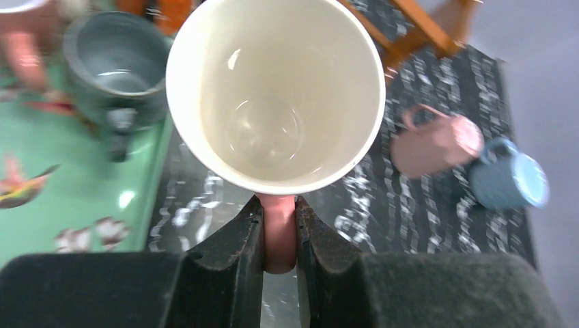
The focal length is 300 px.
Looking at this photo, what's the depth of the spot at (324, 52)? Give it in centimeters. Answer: The camera is separated from the spot at (324, 52) by 12.8cm.
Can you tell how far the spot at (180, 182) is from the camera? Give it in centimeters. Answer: Measured from the camera, the spot at (180, 182) is 32.7cm away.
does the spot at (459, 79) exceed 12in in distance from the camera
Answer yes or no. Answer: Yes.
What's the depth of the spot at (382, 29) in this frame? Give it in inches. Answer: The spot at (382, 29) lies at roughly 23.0in from the camera.
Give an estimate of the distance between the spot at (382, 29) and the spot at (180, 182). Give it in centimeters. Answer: The actual distance between the spot at (382, 29) and the spot at (180, 182) is close to 49.8cm.
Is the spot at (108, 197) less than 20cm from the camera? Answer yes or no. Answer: No.
